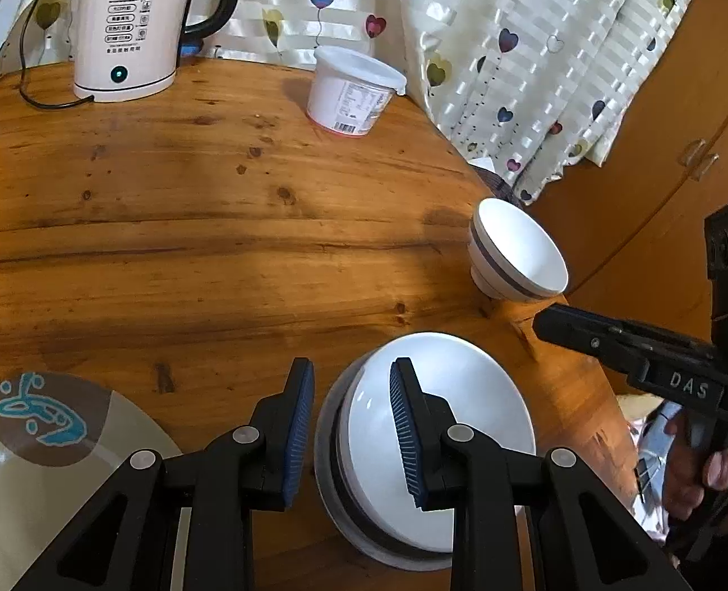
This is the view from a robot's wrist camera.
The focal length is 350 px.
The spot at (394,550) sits 121 mm from the camera.
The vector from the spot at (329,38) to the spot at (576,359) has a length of 639 mm.
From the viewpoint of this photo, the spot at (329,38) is 499 mm away.
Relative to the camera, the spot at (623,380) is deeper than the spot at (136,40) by 563 mm.
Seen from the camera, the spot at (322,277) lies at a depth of 251 mm.
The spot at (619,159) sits 735 mm from the camera.
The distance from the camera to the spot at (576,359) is 328 mm.
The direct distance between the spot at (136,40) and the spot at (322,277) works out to 331 mm.
